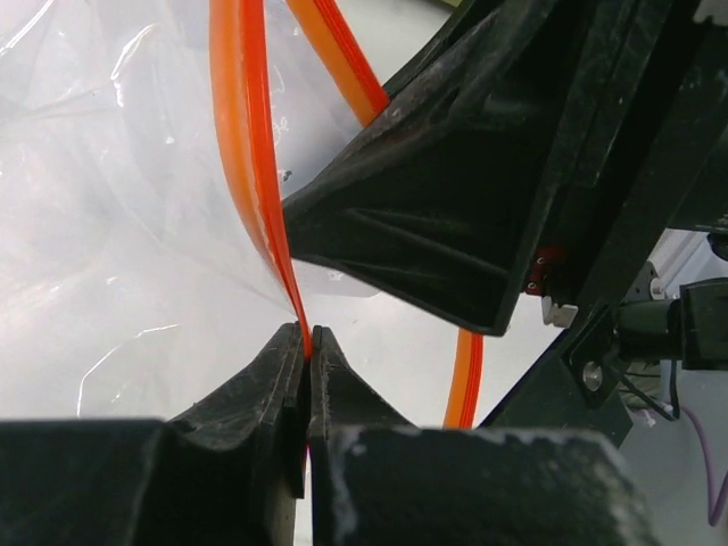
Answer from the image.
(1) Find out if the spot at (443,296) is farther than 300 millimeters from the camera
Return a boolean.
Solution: False
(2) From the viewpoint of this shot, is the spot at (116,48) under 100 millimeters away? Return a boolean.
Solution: False
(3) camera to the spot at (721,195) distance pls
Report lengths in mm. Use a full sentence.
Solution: Relative to the camera, the spot at (721,195) sits at a depth of 113 millimeters.
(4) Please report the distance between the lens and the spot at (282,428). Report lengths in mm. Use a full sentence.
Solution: Measured from the camera, the spot at (282,428) is 85 millimeters away.
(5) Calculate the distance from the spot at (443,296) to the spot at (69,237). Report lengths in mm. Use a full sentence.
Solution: As the crow flies, the spot at (443,296) to the spot at (69,237) is 239 millimeters.
